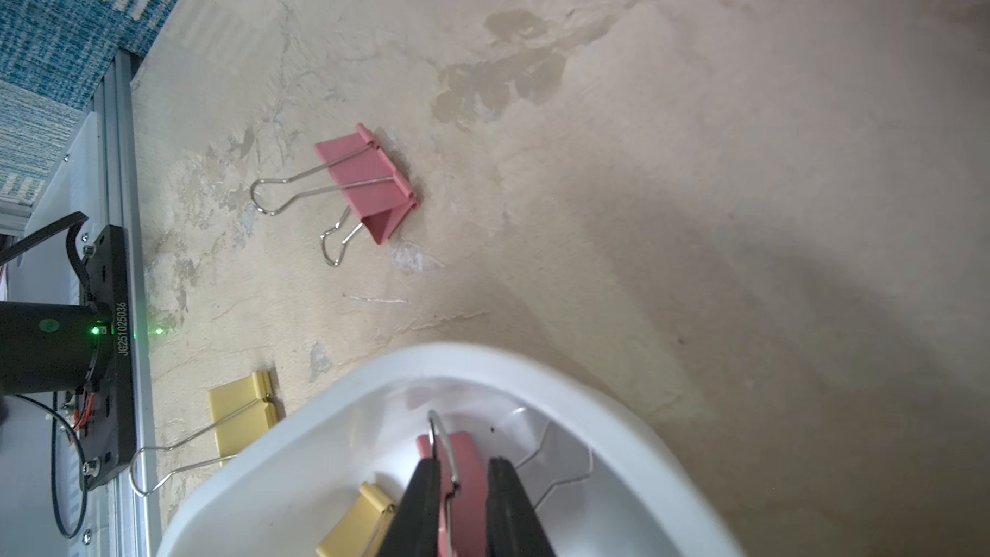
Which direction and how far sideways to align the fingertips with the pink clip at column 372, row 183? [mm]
40 millimeters left.
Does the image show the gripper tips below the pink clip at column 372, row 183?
Yes.
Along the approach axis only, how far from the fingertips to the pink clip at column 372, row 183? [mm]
95 millimeters forward.
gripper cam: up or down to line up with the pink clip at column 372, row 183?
In the picture, up.
